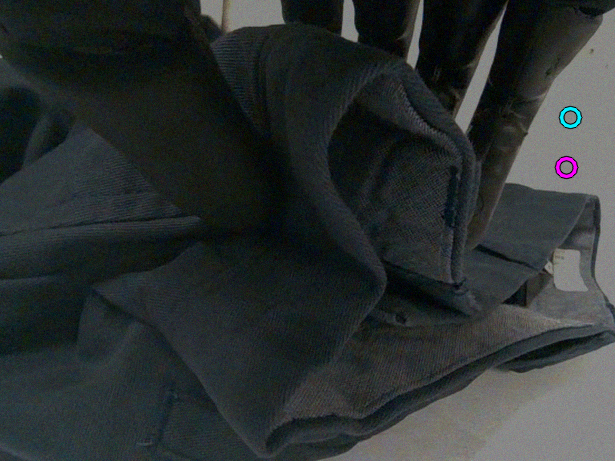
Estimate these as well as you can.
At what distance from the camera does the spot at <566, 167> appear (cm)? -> 60 centimeters
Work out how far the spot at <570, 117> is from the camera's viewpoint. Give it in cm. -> 58 centimeters
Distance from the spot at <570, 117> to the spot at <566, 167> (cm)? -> 7 centimeters
